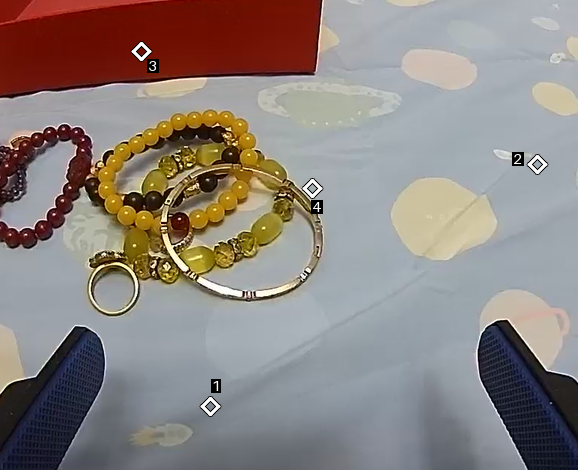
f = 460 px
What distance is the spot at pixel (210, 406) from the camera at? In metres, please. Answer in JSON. {"result_m": 0.140}
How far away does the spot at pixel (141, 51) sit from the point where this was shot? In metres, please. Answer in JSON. {"result_m": 0.226}
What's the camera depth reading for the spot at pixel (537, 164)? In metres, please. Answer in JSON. {"result_m": 0.207}
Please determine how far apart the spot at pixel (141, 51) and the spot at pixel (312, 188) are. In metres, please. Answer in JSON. {"result_m": 0.121}
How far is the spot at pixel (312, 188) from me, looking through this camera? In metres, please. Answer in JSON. {"result_m": 0.197}
